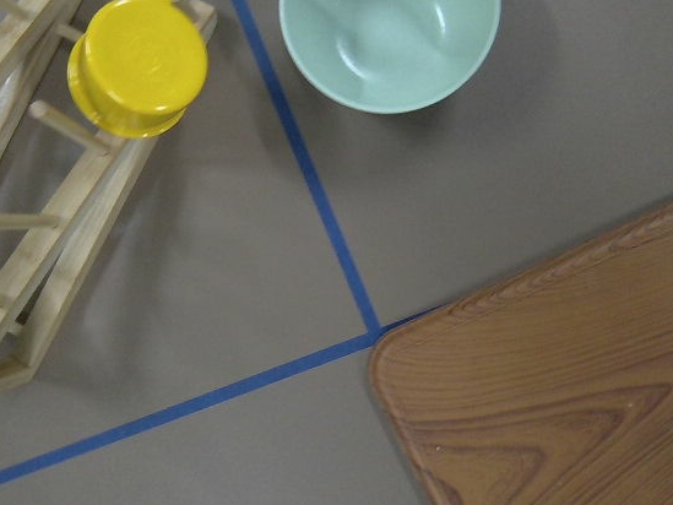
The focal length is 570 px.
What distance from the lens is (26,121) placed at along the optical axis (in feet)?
1.379

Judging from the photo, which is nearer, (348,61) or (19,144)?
(348,61)

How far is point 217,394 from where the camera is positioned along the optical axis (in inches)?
16.41

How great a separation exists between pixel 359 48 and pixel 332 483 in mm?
308

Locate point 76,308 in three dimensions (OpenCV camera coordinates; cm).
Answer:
(-19.4, 4.2, 42.1)

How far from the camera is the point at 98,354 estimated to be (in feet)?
1.381

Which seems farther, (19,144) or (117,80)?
(19,144)

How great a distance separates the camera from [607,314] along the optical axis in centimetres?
38.8

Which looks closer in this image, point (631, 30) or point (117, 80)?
point (117, 80)

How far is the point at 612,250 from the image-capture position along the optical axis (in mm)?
386

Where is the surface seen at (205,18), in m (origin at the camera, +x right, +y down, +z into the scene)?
(-0.091, -0.162, 0.390)

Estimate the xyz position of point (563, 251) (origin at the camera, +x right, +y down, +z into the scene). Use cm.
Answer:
(15.6, -0.1, 39.7)

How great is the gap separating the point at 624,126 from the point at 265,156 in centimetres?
24.9

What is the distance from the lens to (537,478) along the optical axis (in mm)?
393

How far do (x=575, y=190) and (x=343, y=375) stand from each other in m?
0.206

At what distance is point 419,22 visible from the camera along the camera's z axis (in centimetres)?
38.7

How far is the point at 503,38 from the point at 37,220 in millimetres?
326

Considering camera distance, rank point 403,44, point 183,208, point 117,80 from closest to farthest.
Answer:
point 117,80
point 403,44
point 183,208

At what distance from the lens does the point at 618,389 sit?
15.30 inches

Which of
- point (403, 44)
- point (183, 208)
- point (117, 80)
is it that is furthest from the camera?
point (183, 208)

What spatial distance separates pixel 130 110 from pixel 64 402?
242 mm

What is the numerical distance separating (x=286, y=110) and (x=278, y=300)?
137 millimetres

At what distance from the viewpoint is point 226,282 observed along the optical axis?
414 mm
